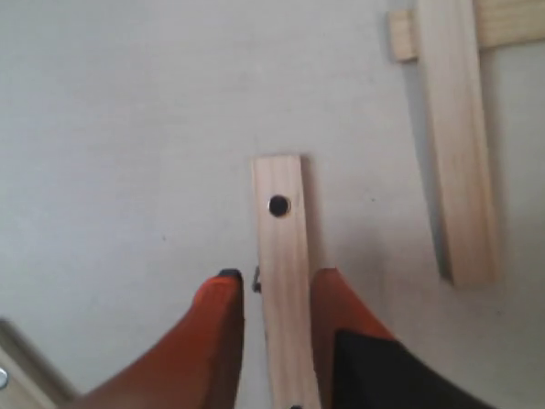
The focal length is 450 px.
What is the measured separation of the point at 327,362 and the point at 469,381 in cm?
9.2

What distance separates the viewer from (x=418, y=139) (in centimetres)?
15.9

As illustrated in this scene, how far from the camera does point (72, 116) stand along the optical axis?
15.9 centimetres

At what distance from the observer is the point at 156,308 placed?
16.3cm

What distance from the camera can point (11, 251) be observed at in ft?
0.53

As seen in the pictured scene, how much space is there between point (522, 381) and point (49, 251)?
174 millimetres

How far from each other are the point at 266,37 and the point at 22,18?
0.280 feet

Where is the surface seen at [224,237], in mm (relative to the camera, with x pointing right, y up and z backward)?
(-17, -12, -162)

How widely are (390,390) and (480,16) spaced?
0.13 meters

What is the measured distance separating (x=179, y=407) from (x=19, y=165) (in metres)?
0.13

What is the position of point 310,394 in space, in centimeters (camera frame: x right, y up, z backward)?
(1.3, -6.5, -16.0)

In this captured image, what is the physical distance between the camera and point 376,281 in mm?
162

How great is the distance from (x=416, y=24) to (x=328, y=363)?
0.11m

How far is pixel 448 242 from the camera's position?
0.15 m

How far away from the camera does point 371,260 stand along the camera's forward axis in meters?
0.16

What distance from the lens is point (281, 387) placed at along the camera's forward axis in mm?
160

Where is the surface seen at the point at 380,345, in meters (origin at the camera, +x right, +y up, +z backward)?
(0.019, -0.025, -0.082)

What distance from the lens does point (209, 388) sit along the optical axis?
7.3cm
